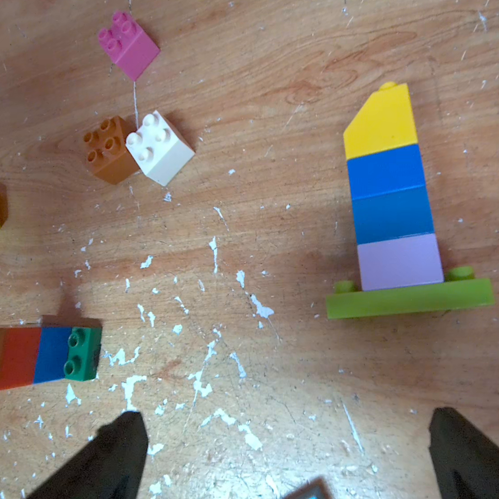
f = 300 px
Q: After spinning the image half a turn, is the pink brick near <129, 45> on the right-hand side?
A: Yes
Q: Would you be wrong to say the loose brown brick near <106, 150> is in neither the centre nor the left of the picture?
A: Yes
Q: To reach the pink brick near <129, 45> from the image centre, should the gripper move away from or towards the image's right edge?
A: Away from
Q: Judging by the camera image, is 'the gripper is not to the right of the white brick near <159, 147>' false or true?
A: False
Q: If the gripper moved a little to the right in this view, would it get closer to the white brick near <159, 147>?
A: No
